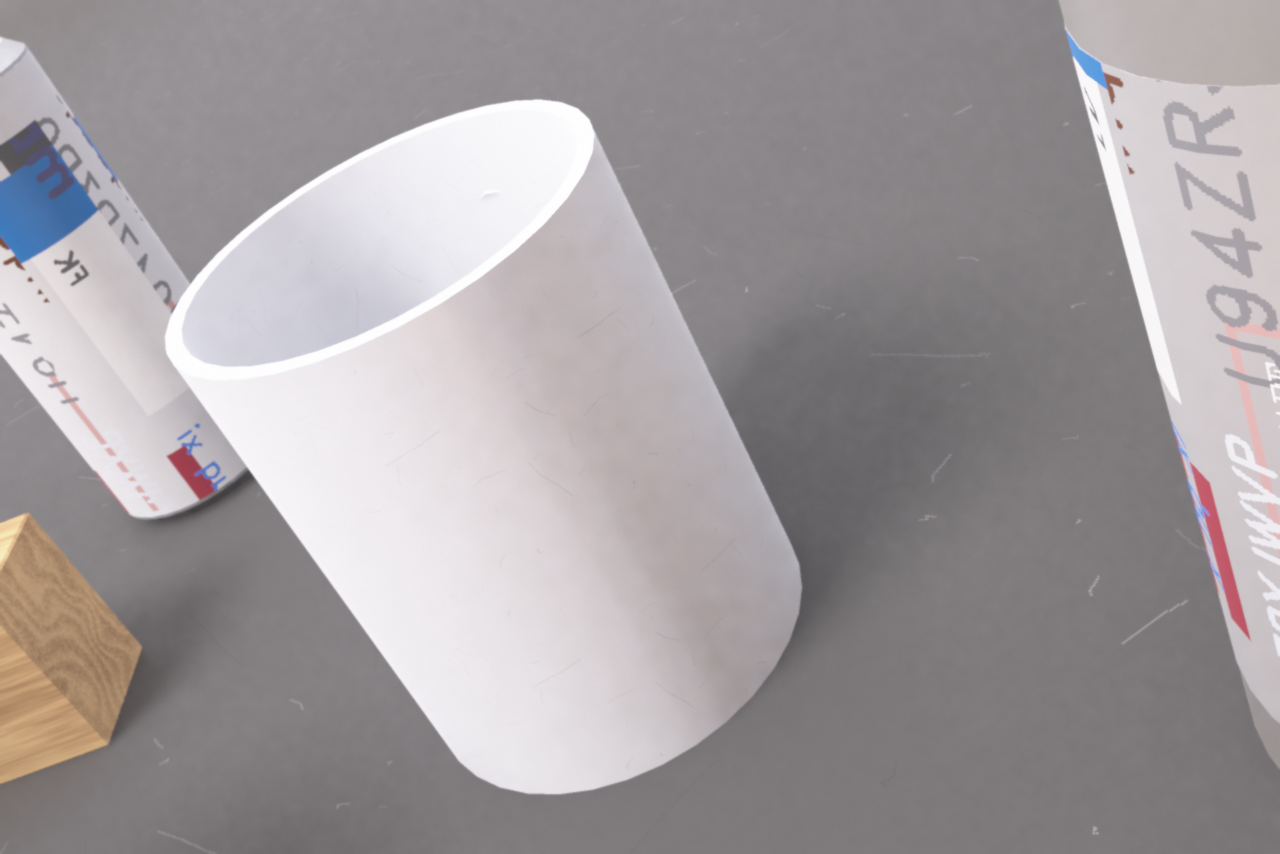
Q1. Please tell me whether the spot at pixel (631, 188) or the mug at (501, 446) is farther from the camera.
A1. I'd go with the spot at pixel (631, 188).

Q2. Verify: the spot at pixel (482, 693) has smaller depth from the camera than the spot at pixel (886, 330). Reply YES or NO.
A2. YES.

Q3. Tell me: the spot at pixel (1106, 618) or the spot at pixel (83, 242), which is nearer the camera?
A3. That's the spot at pixel (1106, 618).

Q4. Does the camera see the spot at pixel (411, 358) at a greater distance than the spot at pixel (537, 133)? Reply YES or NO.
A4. NO.

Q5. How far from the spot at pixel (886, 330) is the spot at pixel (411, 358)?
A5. It comes to 6.5in.

